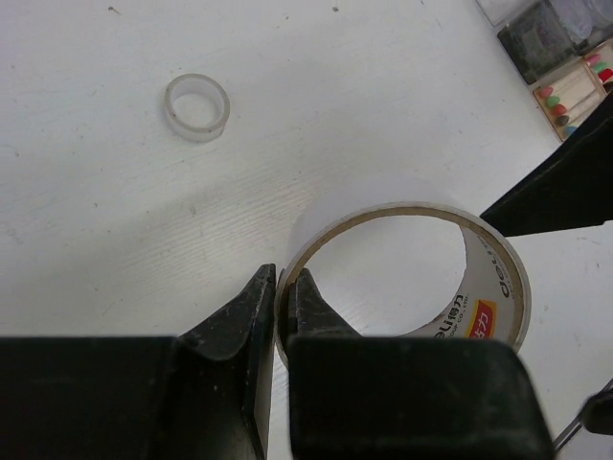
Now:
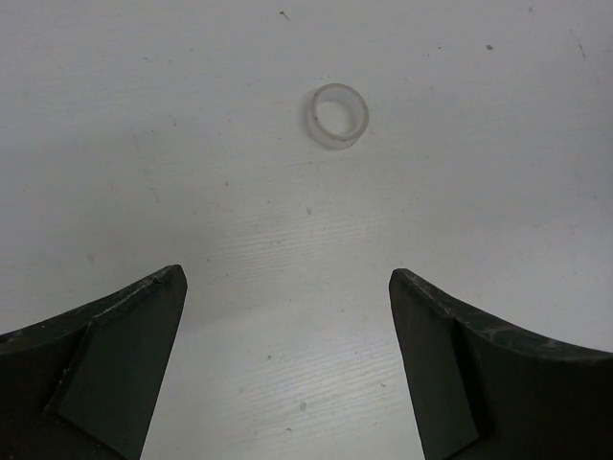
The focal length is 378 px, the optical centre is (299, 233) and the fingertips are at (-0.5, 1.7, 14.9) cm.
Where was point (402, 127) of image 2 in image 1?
[268, 105]
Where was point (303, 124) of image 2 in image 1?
[164, 122]
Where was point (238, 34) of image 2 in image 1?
[66, 39]
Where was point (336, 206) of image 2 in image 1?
[220, 199]
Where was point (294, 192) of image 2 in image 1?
[172, 195]
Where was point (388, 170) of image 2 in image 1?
[264, 150]
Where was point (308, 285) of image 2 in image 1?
[212, 284]
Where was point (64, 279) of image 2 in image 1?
out of view
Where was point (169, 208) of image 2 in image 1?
[34, 247]
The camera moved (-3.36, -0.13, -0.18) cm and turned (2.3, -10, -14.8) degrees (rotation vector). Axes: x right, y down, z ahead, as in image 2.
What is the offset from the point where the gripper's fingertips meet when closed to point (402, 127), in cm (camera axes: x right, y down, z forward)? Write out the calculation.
In image 1: (268, 105)
Lens distortion: small
Without the rotation = (268, 105) rotated by (-2.3, 10, 14.8) degrees = (365, 125)
Disparity in x = 365 - 402 = -37 px
Pixels from centre = 365 - 299 = 66 px
Depth = (focal length × move right - pixels from centre × move ahead) / disparity = (378 × (-3.36) - 66 × (-0.18)) / (-37) = (-1270.08 - (-11.88)) / (-37) = -1258.2 / (-37) = 34.0 cm
Right of the camera = (x - centre x) × depth / focal length = (402 - 299) × 34.0 / 378 = 9.3 cm
Down from the camera = (y - centre y) × depth / focal length = (127 - 233) × 34.0 / 378 = -9.5 cm
Offset = (right, down, depth) - fingertips = (9.3, -9.5, 34.0) - (-0.5, 1.7, 14.9) = (9.8, -11.2, 19.1) cm
Between the fingers? no
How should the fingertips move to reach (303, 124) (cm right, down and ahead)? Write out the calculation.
In image 1: (164, 122)
Lens distortion: small
Without the rotation = (164, 122) rotated by (-2.3, 10, 14.8) degrees = (264, 121)
Disparity in x = 264 - 303 = -39 px
Pixels from centre = 264 - 299 = -35 px
Depth = (focal length × move right - pixels from centre × move ahead) / disparity = (378 × (-3.36) - (-35) × (-0.18)) / (-39) = (-1270.08 - 6.3) / (-39) = -1276.38 / (-39) = 32.7 cm
Right of the camera = (x - centre x) × depth / focal length = (303 - 299) × 32.7 / 378 = 0.3 cm
Down from the camera = (y - centre y) × depth / focal length = (124 - 233) × 32.7 / 378 = -9.4 cm
Offset = (right, down, depth) - fingertips = (0.3, -9.4, 32.7) - (-0.5, 1.7, 14.9) = (0.8, -11.1, 17.8) cm
Between the fingers? no
